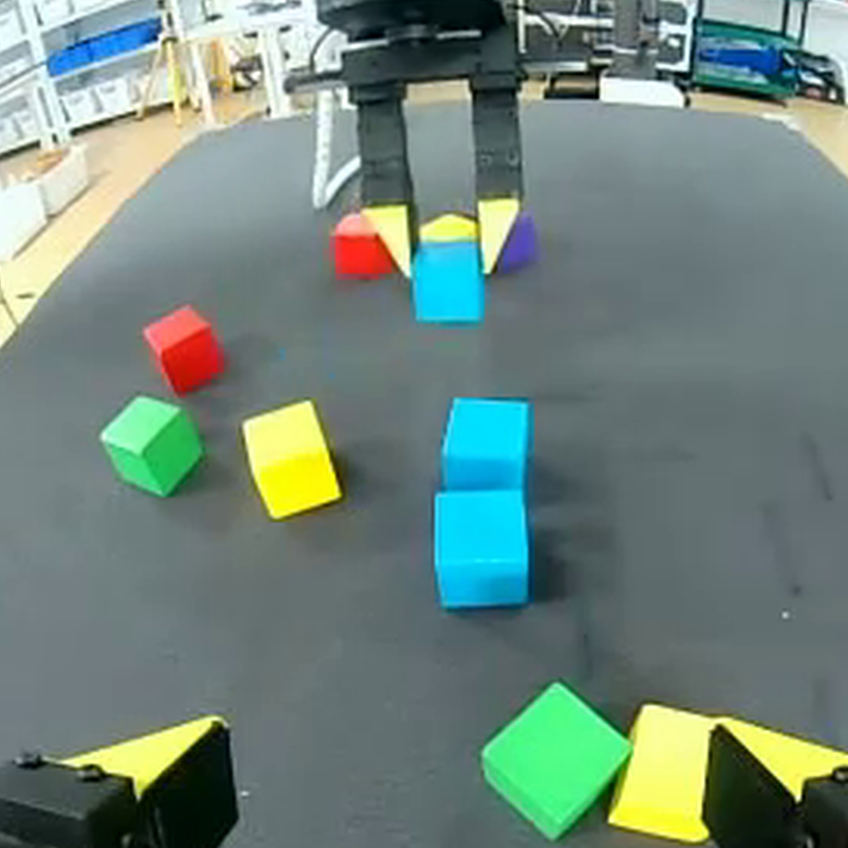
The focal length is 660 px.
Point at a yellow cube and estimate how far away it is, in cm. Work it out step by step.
Pixel: (296, 476)
Endpoints: (273, 411), (306, 509)
Span in the image = √((306 - 273)² + (509 - 411)²) = 103 px
Actual span ≈ 4.1 cm
Distance = focal length × actual span / span in the image = 660 × 4.1 / 103 = 26.3 cm
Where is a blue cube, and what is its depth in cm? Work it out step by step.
Pixel: (483, 523)
Endpoints: (483, 492), (483, 607)
Span in the image = 607 - 492 = 115 px
Actual span ≈ 3.9 cm
Distance = focal length × actual span / span in the image = 660 × 3.9 / 115 = 22.4 cm
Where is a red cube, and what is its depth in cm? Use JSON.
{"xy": [184, 349], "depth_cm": 29.9}
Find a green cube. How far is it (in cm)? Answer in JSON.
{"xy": [551, 762], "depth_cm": 16.5}
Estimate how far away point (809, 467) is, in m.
0.27
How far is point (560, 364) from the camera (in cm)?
31.6
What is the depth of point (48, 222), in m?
2.43
